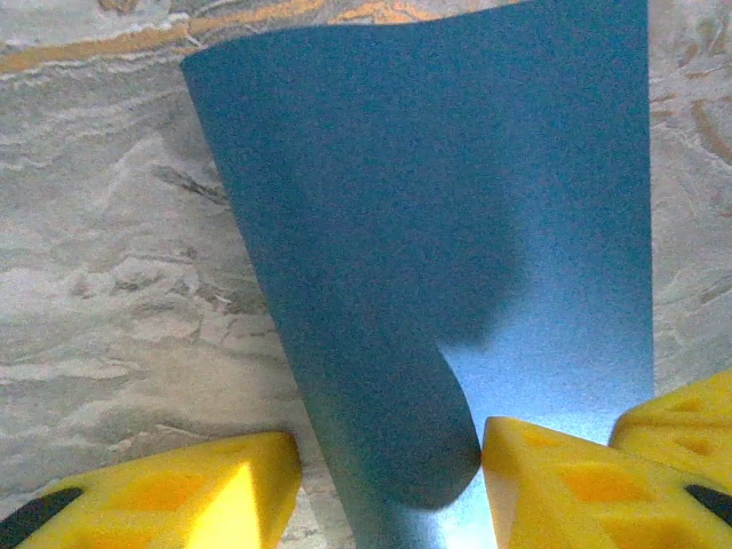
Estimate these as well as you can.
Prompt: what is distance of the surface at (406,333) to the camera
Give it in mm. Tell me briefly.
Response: The surface at (406,333) is at a depth of 85 mm.

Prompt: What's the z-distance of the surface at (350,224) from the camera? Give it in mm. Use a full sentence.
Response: From the lens, the surface at (350,224) is about 76 mm away.

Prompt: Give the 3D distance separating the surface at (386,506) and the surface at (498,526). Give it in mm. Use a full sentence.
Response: The direct distance between the surface at (386,506) and the surface at (498,526) works out to 23 mm.

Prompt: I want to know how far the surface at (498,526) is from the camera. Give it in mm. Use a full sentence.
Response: The estimated depth of the surface at (498,526) from the camera is 85 mm.

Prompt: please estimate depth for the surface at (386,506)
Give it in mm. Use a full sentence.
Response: The camera sees the surface at (386,506) at a depth of 94 mm.

